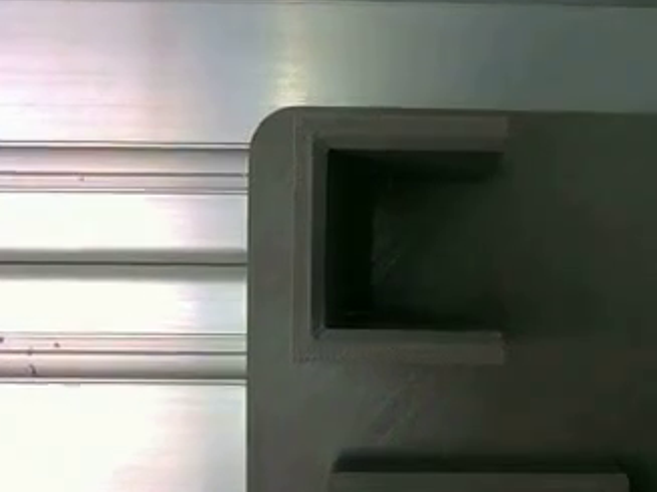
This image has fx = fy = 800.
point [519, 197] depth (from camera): 6.2 in
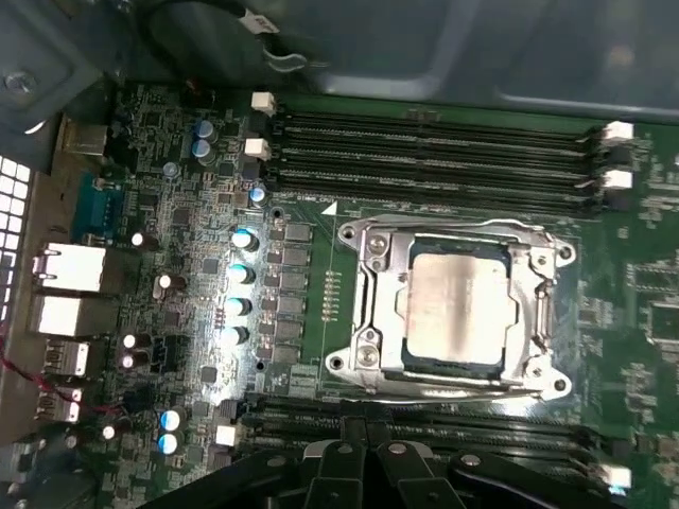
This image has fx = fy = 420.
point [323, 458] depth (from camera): 4.2 in
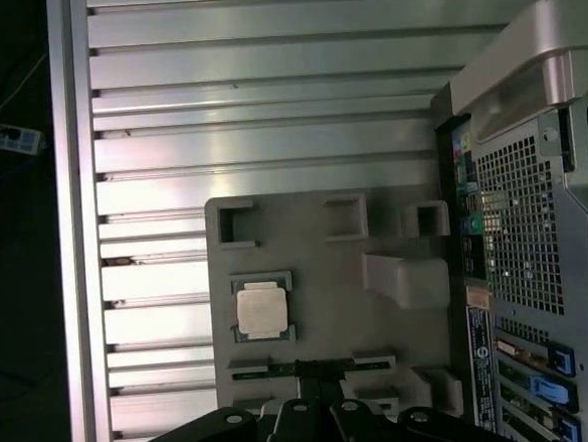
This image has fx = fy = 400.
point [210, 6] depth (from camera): 14.9 in
